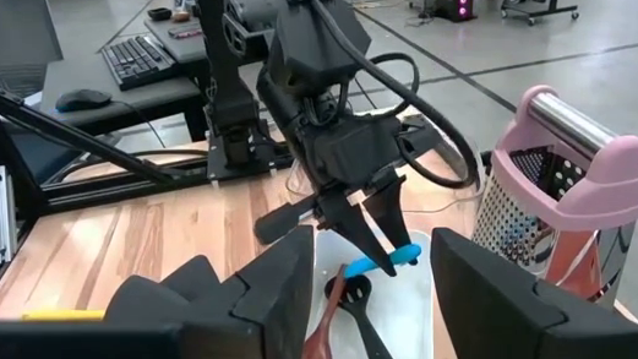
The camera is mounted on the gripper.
range delta the spot at (80, 123) minus the spot at (540, 101)	57.8cm
range delta the spot at (457, 88) minus the spot at (60, 132)	253.7cm
range delta the spot at (82, 235) minus the white tub at (415, 320)	21.3cm
